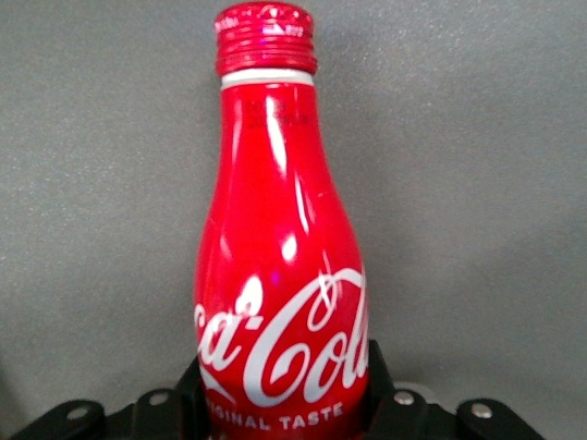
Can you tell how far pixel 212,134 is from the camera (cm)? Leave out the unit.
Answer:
14.9
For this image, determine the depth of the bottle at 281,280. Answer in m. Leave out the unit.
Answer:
0.103
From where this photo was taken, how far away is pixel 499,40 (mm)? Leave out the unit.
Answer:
141
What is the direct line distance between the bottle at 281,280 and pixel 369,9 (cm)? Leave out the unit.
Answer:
9.9
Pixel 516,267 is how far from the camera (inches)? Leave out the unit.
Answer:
6.0
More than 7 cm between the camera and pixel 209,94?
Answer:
Yep.
